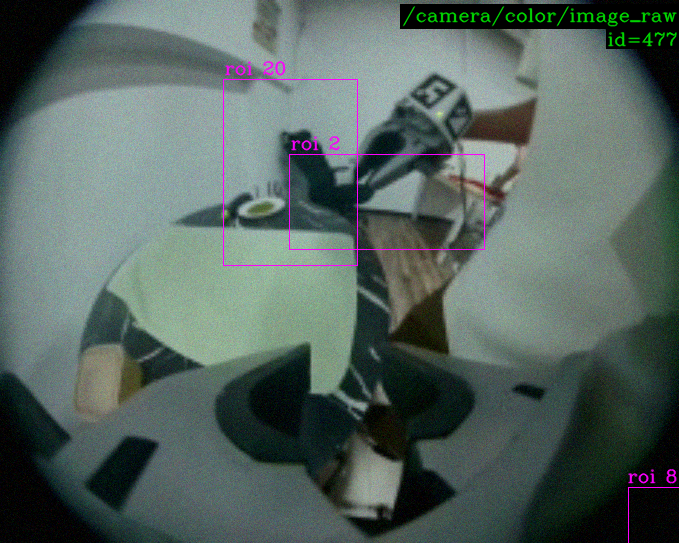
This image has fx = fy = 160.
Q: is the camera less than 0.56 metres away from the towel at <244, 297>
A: Yep.
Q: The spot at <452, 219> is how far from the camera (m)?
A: 2.185 metres.
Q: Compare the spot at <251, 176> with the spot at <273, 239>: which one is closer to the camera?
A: The spot at <273, 239>.
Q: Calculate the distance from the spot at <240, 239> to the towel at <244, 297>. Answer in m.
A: 0.195 metres.
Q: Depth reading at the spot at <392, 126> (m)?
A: 0.187 metres.
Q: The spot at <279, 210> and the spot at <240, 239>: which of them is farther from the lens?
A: The spot at <279, 210>.
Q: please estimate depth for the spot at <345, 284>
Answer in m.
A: 0.274 metres.
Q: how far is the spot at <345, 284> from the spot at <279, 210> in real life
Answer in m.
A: 0.364 metres.
